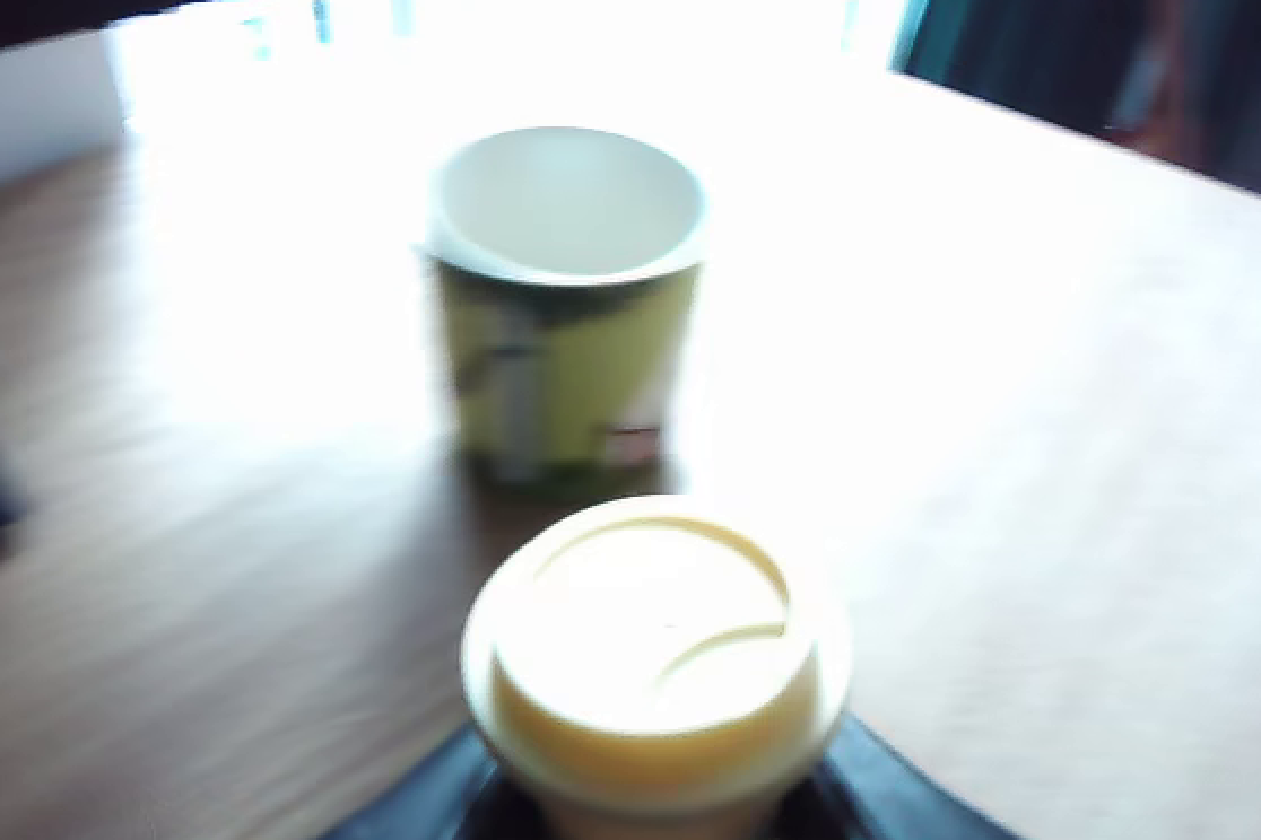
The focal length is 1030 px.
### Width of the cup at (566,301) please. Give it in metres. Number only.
0.063

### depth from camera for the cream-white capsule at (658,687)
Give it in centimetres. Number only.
8.8

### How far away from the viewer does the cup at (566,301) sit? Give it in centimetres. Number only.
23.9

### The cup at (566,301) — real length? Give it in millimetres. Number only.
100

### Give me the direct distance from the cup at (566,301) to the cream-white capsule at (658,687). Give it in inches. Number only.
6.4

